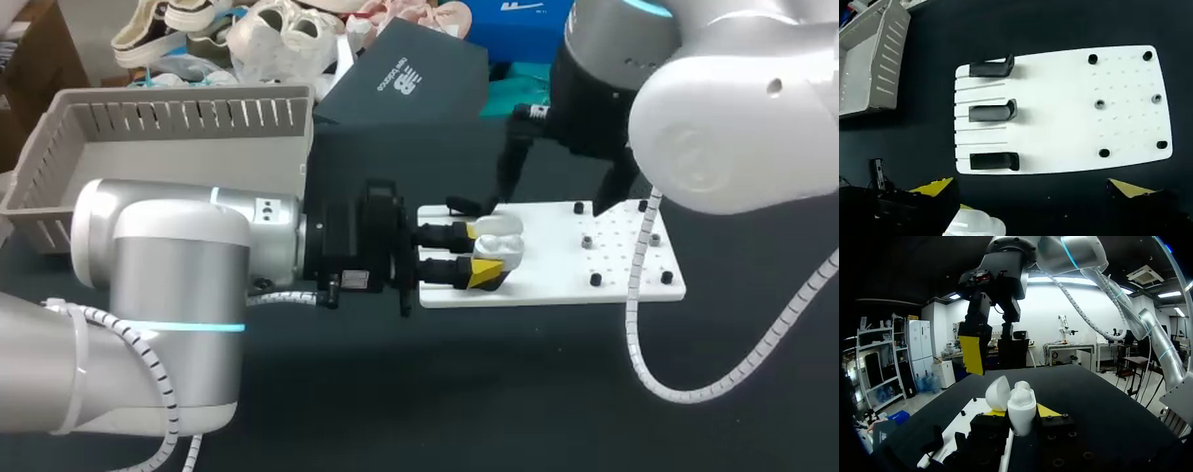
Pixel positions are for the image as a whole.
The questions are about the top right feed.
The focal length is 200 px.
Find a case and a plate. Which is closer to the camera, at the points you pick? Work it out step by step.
Case: at (973, 232), depth ~ 11.5 cm
Plate: at (1057, 80), depth ~ 25.7 cm
Compare the depths: 11.5 < 25.7
Answer: case
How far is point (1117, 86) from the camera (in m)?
0.241
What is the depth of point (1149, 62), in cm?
23.7
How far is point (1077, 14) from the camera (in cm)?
27.8
